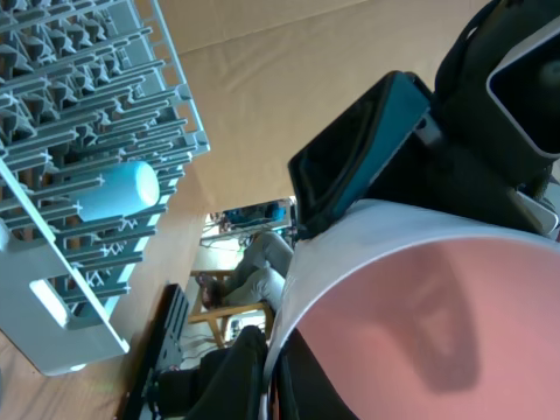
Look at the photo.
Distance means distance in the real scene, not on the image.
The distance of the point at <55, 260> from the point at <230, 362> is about 290 millimeters.
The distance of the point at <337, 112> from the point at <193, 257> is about 465 millimeters.
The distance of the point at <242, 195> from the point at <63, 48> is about 586 millimeters.
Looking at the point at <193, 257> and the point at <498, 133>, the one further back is the point at <193, 257>.
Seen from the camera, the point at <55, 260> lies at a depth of 302 millimeters.
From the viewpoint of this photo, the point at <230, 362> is 71 millimeters away.
